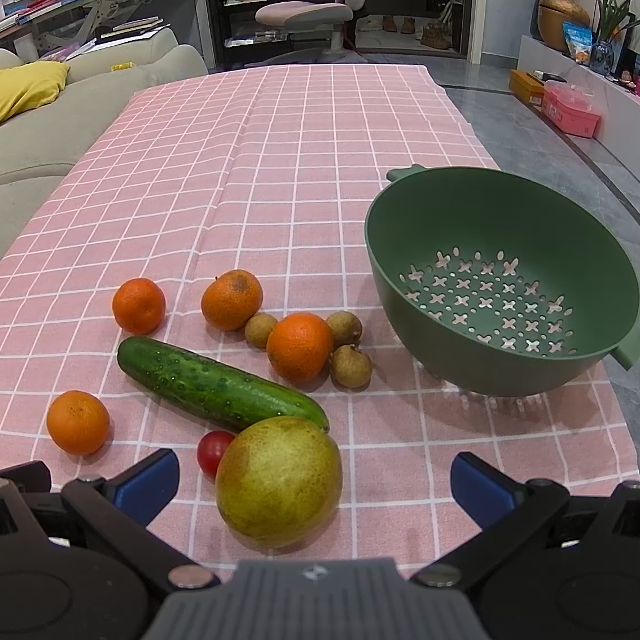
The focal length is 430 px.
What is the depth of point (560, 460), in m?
0.243
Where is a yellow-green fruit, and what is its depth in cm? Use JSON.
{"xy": [280, 472], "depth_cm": 18.9}
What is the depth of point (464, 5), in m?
2.026
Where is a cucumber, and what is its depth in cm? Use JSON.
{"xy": [220, 393], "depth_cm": 24.6}
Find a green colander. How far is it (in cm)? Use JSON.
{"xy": [508, 290], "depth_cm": 33.3}
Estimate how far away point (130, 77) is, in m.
0.899
